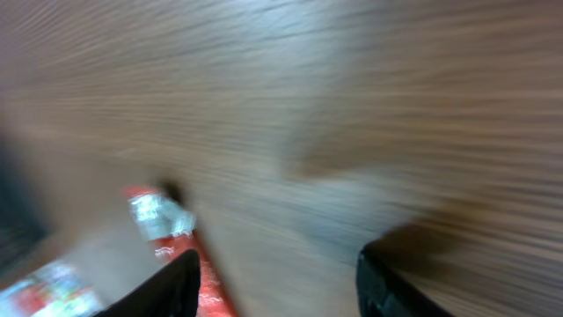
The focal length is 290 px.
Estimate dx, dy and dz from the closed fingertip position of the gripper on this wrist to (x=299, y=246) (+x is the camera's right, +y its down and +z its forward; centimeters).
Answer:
(0.8, 0.0, 1.6)

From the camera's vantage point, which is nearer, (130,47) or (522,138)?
(522,138)

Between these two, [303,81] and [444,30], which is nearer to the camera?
[444,30]

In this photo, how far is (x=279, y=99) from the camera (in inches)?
3.32

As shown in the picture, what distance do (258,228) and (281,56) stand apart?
7.3 centimetres

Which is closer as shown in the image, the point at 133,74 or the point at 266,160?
the point at 266,160

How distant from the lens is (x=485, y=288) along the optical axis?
7.6 cm

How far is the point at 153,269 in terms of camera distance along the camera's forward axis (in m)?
0.232

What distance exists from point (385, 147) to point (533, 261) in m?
0.042

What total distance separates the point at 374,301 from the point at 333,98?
0.184 ft

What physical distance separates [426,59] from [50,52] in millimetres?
184

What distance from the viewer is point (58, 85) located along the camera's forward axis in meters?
0.168

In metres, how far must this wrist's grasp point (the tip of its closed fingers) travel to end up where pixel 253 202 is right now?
0.028

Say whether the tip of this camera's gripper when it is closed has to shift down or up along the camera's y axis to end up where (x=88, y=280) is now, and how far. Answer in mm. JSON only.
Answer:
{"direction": "down", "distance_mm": 160}

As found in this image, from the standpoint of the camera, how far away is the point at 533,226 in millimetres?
62

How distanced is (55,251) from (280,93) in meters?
0.594

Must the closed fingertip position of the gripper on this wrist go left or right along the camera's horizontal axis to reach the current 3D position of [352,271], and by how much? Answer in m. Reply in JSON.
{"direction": "right", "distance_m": 0.026}

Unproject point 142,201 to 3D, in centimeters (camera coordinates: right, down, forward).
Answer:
(-7.2, 2.3, 15.1)

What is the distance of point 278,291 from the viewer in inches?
5.35

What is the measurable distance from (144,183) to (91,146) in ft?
0.175

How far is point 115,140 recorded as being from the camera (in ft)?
0.518

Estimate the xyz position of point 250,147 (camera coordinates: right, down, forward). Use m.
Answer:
(-0.010, -0.004, 0.100)

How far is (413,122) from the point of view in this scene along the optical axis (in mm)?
66

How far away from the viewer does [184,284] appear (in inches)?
3.09

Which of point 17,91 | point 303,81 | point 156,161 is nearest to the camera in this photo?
point 303,81

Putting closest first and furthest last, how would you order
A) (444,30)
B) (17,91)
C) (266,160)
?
(444,30)
(266,160)
(17,91)

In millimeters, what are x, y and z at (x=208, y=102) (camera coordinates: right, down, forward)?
(-25, -20, 101)
